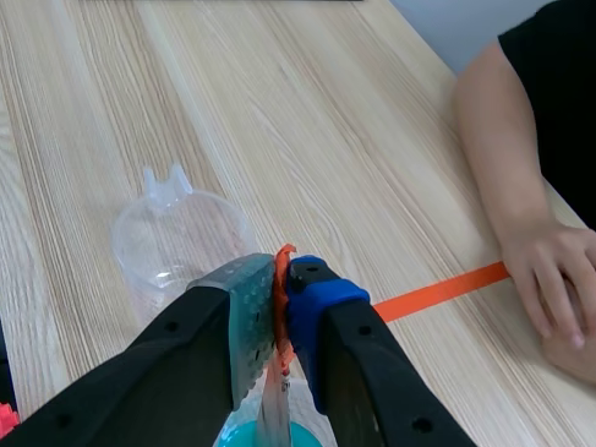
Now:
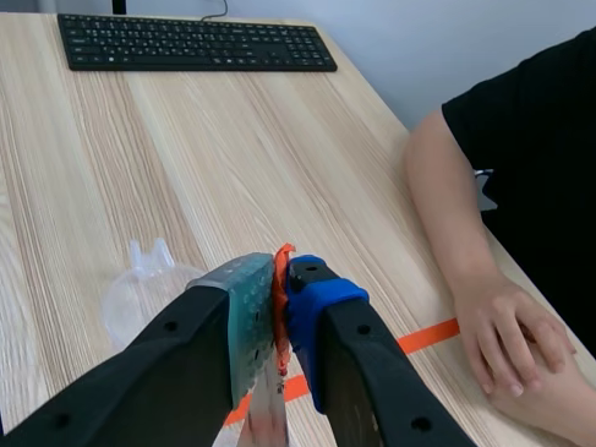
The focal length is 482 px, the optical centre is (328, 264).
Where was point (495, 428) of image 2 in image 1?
[549, 378]
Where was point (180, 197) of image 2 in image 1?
[198, 130]
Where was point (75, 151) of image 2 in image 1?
[82, 81]
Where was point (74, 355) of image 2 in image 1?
[85, 295]
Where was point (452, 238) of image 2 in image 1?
[498, 173]
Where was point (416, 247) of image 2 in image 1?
[457, 186]
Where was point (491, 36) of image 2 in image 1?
out of view
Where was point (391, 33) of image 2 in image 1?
out of view
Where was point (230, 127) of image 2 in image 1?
[251, 58]
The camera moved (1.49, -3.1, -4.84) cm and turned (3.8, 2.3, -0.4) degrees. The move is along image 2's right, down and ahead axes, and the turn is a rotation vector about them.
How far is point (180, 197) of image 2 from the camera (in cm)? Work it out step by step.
Same point in image 1: (198, 130)
Lens distortion: small
With the camera's turn undone = (198, 130) rotated by (-3.8, -2.3, 0.4) degrees = (180, 162)
Parallax in y = 162 - 197 = -35 px
Pixels from centre = 162 - 264 = -102 px
Depth = (focal length * move down - pixels from centre * move ahead) / parallax = (482 * (-3.1) - (-102) * (-4.84)) / (-35) = (-1494.2 - 493.68) / (-35) = -1987.88 / (-35) = 56.8 cm
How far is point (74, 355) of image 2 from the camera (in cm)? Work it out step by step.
Same point in image 1: (85, 295)
Lens distortion: small
With the camera's turn undone = (85, 295) rotated by (-3.8, -2.3, 0.4) degrees = (58, 326)
Parallax in y = 326 - 355 = -29 px
Pixels from centre = 326 - 264 = 62 px
Depth = (focal length * move down - pixels from centre * move ahead) / parallax = (482 * (-3.1) - 62 * (-4.84)) / (-29) = (-1494.2 - (-300.08)) / (-29) = -1194.12 / (-29) = 41.2 cm
